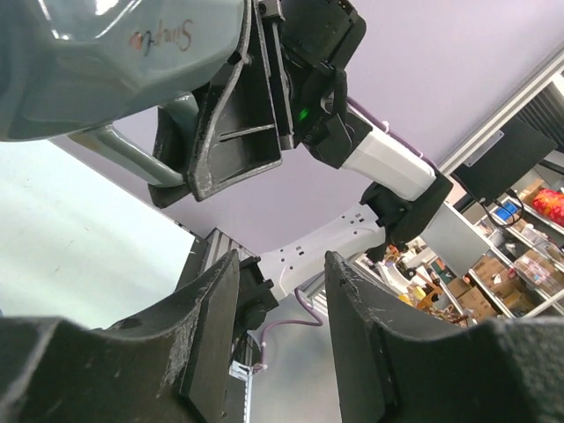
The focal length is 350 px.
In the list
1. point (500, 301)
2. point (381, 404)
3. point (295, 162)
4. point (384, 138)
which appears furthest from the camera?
point (500, 301)

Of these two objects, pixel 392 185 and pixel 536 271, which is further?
pixel 536 271

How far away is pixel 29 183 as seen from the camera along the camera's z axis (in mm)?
544

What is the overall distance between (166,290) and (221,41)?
52.9 centimetres

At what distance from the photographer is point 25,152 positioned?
589 millimetres

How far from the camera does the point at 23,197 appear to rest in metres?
0.515

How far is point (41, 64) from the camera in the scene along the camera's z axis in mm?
74

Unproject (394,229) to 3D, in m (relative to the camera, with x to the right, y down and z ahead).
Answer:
(0.163, 0.023, 0.513)

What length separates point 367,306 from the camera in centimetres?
8.5

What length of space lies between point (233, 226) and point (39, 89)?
771 mm

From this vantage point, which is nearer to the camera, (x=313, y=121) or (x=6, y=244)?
(x=313, y=121)

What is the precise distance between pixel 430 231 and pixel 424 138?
1.321ft

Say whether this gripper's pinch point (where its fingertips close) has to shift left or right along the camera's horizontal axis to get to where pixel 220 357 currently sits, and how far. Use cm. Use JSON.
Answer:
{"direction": "left", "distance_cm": 1.8}

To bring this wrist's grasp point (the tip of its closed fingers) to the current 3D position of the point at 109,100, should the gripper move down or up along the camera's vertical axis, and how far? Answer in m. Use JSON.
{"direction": "up", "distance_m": 0.048}

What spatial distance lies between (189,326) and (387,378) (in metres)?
0.042

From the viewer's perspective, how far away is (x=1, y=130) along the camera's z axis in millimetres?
85

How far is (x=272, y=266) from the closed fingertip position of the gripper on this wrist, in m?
0.373

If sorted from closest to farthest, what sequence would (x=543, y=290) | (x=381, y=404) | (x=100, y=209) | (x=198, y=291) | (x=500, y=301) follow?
(x=381, y=404) → (x=198, y=291) → (x=100, y=209) → (x=543, y=290) → (x=500, y=301)

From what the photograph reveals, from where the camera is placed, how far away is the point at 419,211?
19.57 inches

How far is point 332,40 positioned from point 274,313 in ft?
1.943

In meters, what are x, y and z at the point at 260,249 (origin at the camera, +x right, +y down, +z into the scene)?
(-0.063, 0.091, 0.879)

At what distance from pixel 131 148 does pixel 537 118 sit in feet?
13.942

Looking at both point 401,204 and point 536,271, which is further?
point 536,271

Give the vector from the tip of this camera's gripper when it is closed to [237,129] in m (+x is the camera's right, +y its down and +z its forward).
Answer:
(-0.026, -0.066, 0.049)

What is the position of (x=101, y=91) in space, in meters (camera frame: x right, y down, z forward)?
(-0.047, -0.032, 0.088)

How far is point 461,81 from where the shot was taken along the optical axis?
2.376ft

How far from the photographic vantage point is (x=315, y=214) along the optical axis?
84.4cm
